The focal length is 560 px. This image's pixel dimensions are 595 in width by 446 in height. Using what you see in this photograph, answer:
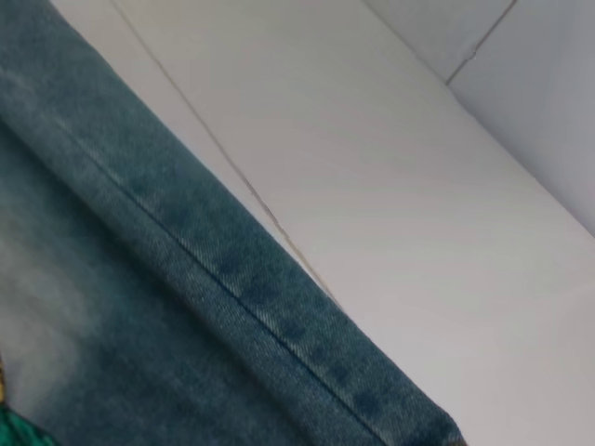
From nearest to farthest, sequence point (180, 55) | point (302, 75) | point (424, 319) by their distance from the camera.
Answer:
point (424, 319) → point (180, 55) → point (302, 75)

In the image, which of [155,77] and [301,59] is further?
[301,59]

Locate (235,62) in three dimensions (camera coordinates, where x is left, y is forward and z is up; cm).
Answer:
(6.8, 56.9, 16.3)

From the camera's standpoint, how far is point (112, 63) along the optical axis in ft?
1.467

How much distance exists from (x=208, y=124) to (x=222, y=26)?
0.211 m

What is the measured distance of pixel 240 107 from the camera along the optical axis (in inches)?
19.97

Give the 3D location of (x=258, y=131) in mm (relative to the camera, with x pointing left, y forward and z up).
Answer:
(39, 492, 81)

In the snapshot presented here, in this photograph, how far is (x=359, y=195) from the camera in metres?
0.505

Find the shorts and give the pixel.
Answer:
(187, 280)

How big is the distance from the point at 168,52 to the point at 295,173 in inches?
6.45

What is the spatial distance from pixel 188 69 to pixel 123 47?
58 mm

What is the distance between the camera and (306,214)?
436 millimetres

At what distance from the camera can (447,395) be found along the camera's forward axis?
0.368m

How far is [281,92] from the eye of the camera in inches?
22.75

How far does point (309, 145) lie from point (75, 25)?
0.715 feet

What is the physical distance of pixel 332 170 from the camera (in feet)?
1.682

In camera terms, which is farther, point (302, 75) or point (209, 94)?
point (302, 75)

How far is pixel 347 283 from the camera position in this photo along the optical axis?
0.398 m
